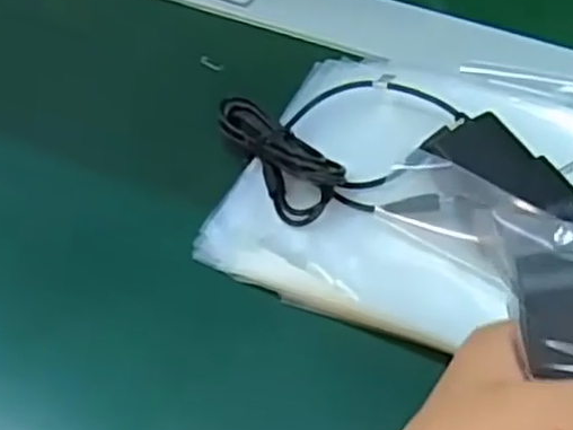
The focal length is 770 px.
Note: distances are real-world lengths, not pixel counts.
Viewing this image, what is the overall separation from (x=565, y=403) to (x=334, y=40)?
0.318 m

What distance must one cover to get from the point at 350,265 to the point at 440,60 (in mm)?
152

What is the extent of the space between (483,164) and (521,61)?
0.414 ft

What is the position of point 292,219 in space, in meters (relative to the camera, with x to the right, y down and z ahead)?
(0.004, 0.003, 0.388)

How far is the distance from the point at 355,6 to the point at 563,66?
134 millimetres

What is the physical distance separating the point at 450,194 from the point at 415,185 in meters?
0.019

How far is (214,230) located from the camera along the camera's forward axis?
0.404 m

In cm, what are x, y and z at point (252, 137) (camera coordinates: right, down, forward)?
(-1.5, -3.9, 40.9)

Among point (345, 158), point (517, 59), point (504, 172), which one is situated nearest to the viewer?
point (504, 172)

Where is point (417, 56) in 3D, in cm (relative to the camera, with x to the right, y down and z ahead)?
(7.8, -9.2, 45.5)

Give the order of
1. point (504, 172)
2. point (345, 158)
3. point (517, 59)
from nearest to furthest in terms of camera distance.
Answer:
point (504, 172)
point (345, 158)
point (517, 59)

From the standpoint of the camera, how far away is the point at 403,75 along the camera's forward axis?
1.385 ft

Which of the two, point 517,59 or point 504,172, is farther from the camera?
point 517,59

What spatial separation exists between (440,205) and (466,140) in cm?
3.4

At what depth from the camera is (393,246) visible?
36.9 centimetres

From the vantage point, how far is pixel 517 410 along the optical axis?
0.676 feet

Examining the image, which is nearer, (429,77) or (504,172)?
(504,172)

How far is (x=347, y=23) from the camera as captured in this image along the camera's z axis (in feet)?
1.586

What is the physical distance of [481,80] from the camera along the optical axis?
0.425 meters

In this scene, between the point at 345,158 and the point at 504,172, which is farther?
the point at 345,158

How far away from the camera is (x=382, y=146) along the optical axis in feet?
1.329

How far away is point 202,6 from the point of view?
0.507 m

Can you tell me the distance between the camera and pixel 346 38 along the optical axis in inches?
18.66
